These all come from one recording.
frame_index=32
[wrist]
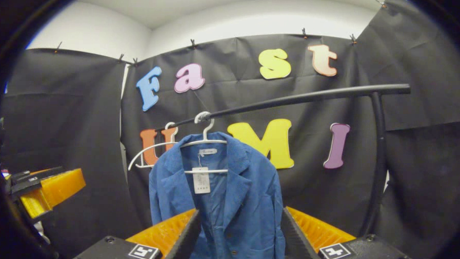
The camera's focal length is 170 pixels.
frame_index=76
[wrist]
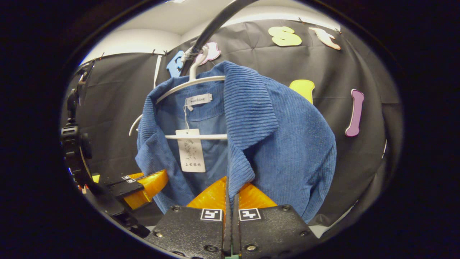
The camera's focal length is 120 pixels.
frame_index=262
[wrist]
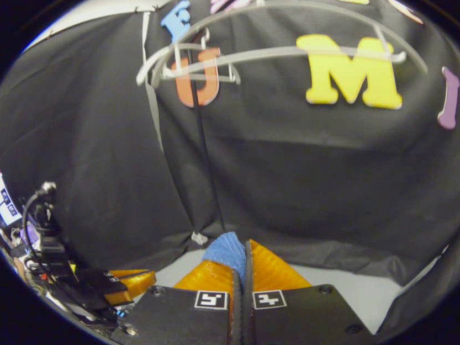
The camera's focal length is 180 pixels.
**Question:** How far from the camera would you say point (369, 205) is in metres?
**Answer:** 0.545 m

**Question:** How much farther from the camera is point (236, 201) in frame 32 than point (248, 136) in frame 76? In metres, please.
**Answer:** 0.306 m

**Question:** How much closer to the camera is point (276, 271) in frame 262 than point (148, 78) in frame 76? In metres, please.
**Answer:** 0.672 m

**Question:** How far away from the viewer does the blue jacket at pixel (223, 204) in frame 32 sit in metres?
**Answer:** 0.480 m

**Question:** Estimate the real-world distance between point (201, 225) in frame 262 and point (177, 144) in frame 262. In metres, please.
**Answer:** 0.589 m

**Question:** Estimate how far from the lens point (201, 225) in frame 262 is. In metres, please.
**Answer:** 1.079 m

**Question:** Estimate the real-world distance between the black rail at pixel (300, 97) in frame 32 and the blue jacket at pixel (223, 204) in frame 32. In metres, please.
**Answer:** 0.426 m

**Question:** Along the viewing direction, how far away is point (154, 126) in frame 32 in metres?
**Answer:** 1.050 m

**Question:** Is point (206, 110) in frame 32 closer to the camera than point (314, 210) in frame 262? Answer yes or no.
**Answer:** no

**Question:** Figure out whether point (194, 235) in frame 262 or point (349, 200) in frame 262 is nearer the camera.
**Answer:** point (349, 200) in frame 262

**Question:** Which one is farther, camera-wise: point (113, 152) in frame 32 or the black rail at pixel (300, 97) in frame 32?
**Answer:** point (113, 152) in frame 32

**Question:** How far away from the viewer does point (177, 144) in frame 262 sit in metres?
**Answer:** 0.910 m

